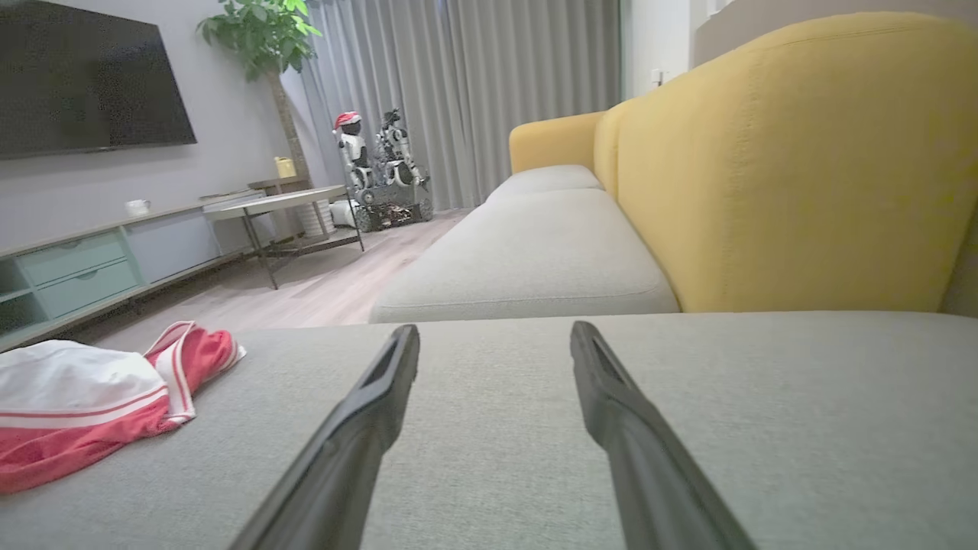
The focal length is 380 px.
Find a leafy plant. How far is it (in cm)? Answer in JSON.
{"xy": [263, 29], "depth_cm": 272.1}
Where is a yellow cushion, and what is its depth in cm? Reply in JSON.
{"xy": [799, 153], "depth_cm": 42.4}
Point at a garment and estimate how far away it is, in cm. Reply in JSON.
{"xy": [89, 398], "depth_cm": 34.9}
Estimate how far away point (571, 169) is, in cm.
233.6
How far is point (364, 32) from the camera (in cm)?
339.3
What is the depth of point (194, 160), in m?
2.523
